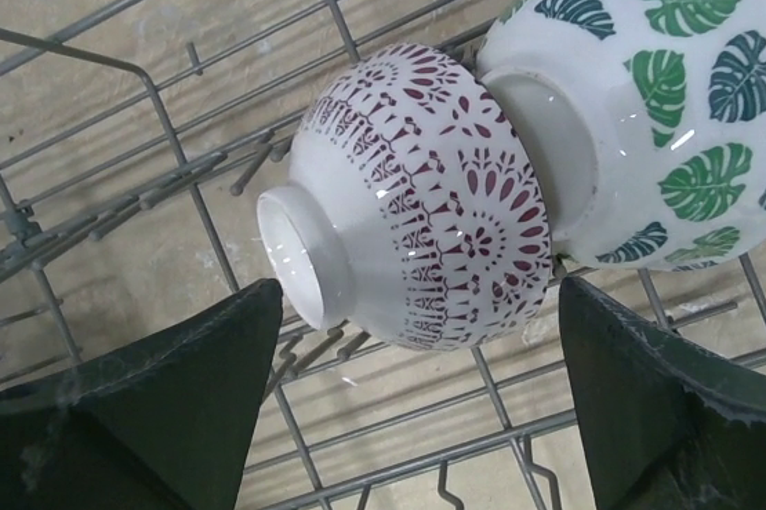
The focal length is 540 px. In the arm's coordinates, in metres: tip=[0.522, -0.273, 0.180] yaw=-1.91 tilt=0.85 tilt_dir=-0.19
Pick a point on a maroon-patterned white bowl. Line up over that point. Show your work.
Maroon-patterned white bowl: at (406, 228)
Going straight down, the gripper lands at: (420, 287)
Gap right in the picture: about -0.003 m
Gap up in the picture: about 0.017 m
Picture right, in the arm's axes = (cos(yaw), sin(yaw)) = (cos(-1.91), sin(-1.91)) = (-0.333, -0.943)
Picture up, in the arm's axes = (-sin(yaw), cos(yaw)) = (0.943, -0.333)
Move = gap right * picture right + gap up * picture up = -0.003 * (-0.333, -0.943) + 0.017 * (0.943, -0.333) = (0.017, -0.003) m
New position = tip + move = (0.522, -0.273) + (0.017, -0.003) = (0.539, -0.276) m
Distance to move = sqrt(0.017^2 + (-0.003)^2) = 0.017 m
Already lined up (within 0.02 m)? 0.017 < 0.02, so yes
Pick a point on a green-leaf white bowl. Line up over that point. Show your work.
Green-leaf white bowl: at (654, 73)
Going straight down, the gripper lands at: (420, 287)
Gap right in the picture: about 0.061 m
Gap up in the picture: about 0.056 m
Picture right, in the arm's axes = (cos(yaw), sin(yaw)) = (cos(-1.91), sin(-1.91)) = (-0.333, -0.943)
Picture up, in the arm's axes = (-sin(yaw), cos(yaw)) = (0.943, -0.333)
Move = gap right * picture right + gap up * picture up = 0.061 * (-0.333, -0.943) + 0.056 * (0.943, -0.333) = (0.032, -0.076) m
New position = tip + move = (0.522, -0.273) + (0.032, -0.076) = (0.554, -0.349) m
Distance to move = sqrt(0.032^2 + (-0.076)^2) = 0.082 m
Already lined up (within 0.02 m)? 0.082 >= 0.02, so no
